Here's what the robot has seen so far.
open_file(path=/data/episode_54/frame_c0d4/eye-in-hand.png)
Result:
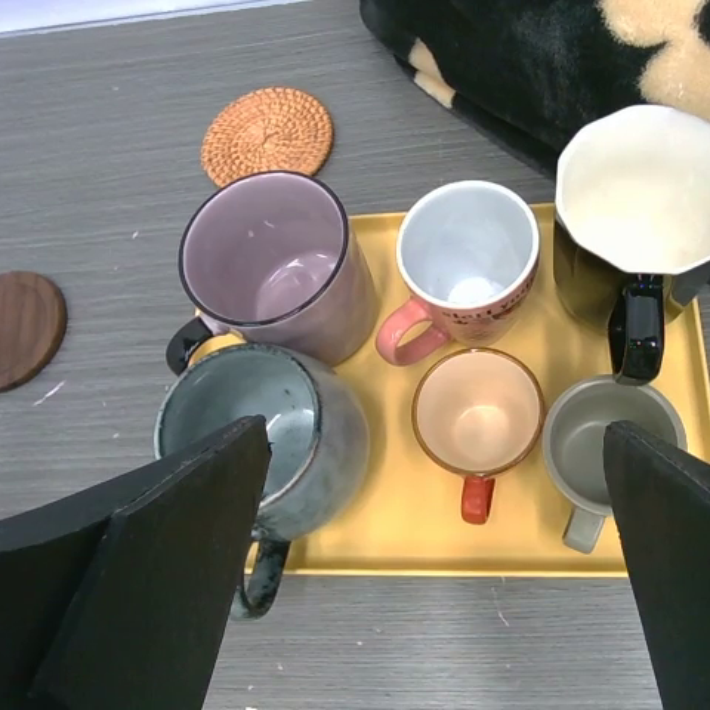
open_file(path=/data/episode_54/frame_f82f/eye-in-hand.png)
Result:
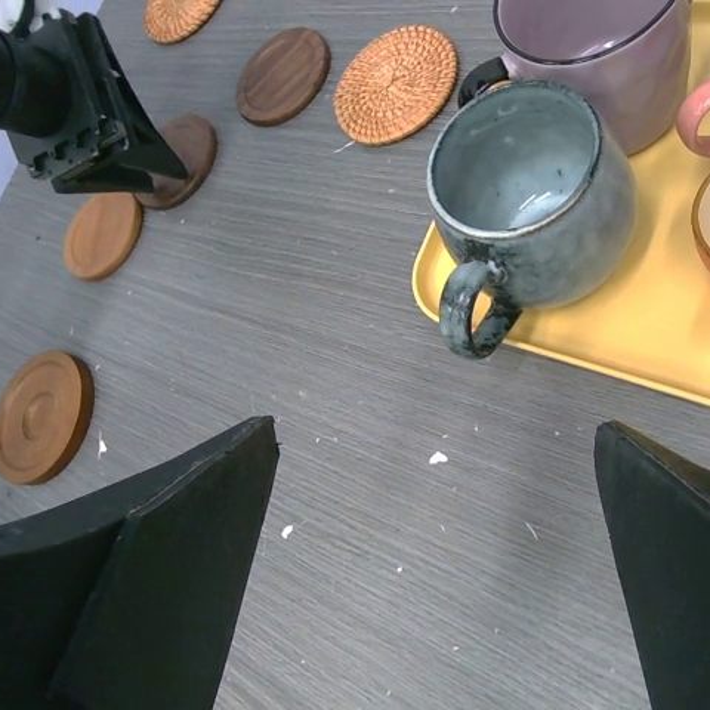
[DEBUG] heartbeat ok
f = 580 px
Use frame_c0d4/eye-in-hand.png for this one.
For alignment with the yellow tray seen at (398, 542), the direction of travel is left.
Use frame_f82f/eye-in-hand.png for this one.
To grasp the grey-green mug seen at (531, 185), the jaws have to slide right.
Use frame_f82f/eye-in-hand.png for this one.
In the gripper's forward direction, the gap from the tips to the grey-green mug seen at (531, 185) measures 20.5 cm.
